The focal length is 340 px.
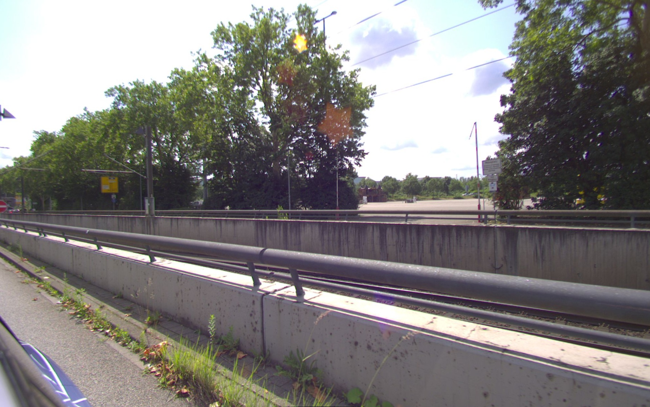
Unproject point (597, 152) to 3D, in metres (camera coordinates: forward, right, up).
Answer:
(14.97, 12.30, 2.15)

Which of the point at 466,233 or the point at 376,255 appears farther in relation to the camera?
the point at 376,255

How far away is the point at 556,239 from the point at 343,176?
63.3 feet

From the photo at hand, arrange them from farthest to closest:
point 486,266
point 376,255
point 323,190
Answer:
point 323,190
point 376,255
point 486,266

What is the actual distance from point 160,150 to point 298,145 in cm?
3000

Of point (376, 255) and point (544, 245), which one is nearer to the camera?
point (544, 245)

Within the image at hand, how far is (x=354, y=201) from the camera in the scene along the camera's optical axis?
27.5 metres

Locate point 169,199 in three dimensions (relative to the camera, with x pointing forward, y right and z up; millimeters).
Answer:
(46802, -20921, 355)

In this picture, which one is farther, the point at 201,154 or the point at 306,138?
the point at 201,154

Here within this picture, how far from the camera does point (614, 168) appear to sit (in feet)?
50.5

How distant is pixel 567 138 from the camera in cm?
1593

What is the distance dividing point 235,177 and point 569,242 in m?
30.2

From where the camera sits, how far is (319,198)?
88.3 feet

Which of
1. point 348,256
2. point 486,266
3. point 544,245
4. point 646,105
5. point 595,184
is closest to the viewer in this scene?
point 544,245

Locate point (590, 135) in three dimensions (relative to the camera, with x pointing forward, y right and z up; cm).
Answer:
(1598, 1278, 307)

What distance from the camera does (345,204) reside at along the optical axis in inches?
1058

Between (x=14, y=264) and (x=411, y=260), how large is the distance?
11.1 m

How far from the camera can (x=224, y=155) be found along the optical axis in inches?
1318

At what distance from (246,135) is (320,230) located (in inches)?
1044

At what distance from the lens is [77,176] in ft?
225

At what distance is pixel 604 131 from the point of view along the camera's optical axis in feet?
51.7

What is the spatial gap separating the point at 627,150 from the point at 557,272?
12.0 meters

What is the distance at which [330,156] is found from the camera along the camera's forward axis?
1012 inches
